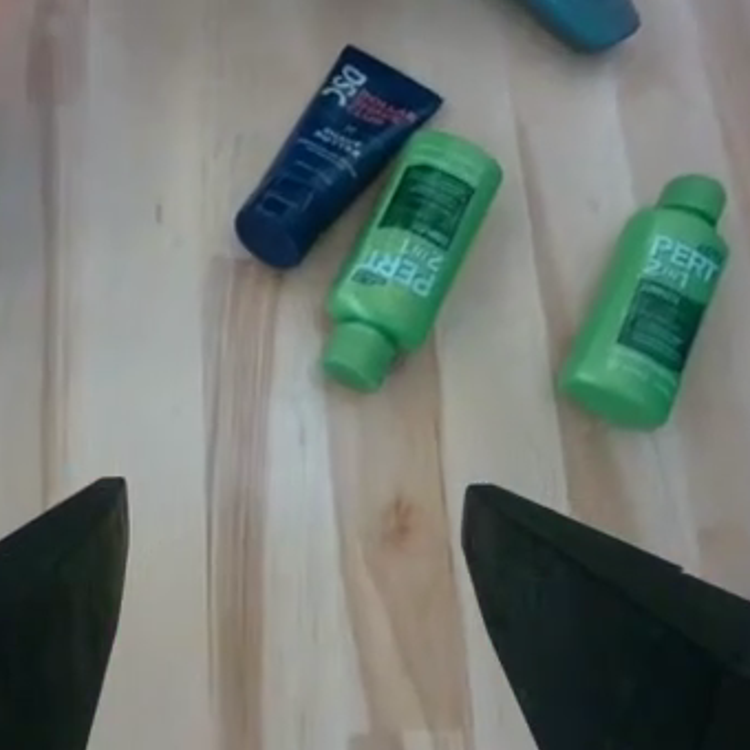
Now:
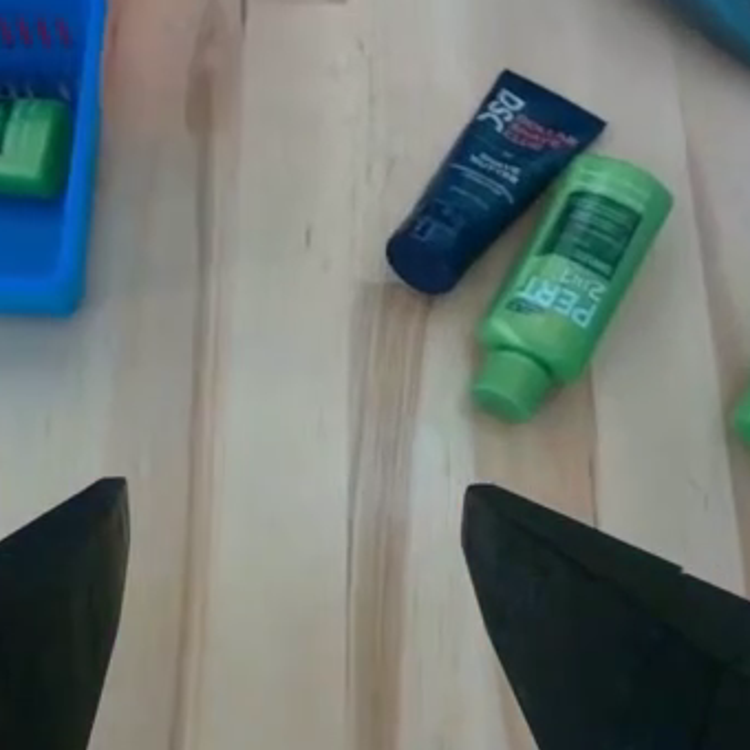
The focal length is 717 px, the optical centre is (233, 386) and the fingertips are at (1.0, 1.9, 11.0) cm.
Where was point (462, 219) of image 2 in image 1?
[307, 194]
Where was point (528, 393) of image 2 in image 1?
[375, 363]
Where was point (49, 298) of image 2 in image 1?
out of view
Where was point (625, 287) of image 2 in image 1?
[461, 257]
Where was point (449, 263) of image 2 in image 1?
[296, 238]
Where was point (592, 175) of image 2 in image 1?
[430, 150]
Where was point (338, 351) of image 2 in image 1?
[191, 329]
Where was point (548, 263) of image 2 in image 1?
[390, 235]
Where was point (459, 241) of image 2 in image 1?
[306, 216]
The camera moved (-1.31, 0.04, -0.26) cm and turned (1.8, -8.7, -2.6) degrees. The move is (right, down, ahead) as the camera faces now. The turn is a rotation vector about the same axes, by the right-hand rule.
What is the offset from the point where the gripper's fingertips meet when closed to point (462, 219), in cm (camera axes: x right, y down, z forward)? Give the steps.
In image 1: (307, 194)
Lens distortion: small
With the camera's turn undone = (307, 194) rotated by (-1.8, 8.7, 2.6) degrees = (427, 219)
Shift in x = 427 - 462 = -35 px
Pixels from centre = 427 - 233 = 194 px
Depth = (focal length * move right - pixels from centre * move ahead) / shift = (717 * (-1.31) - 194 * (-0.26)) / (-35) = (-939.27 - (-50.44)) / (-35) = -888.83 / (-35) = 25.4 cm
Right of the camera = (x - centre x) * depth / focal length = (462 - 233) * 25.4 / 717 = 8.1 cm
Down from the camera = (y - centre y) * depth / focal length = (219 - 386) * 25.4 / 717 = -5.9 cm
From the fingertips = (right, down, depth) - fingertips = (8.1, -5.9, 25.4) - (1.0, 1.9, 11.0) = (7.1, -7.8, 14.4) cm
Would the fingertips close on that exact spot? no
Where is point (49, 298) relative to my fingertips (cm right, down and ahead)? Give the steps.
In image 1: out of view, so can't triangulate
Estimated depth: about 22.9 cm
Right of the camera = (x - centre x) * depth / focal length = (49 - 233) * 22.9 / 717 = -5.9 cm
Down from the camera = (y - centre y) * depth / focal length = (298 - 386) * 22.9 / 717 = -2.8 cm
From the fingertips = (right, down, depth) - fingertips = (-5.9, -2.8, 22.9) - (1.0, 1.9, 11.0) = (-6.9, -4.7, 11.9) cm
Would the fingertips close on that exact spot? no
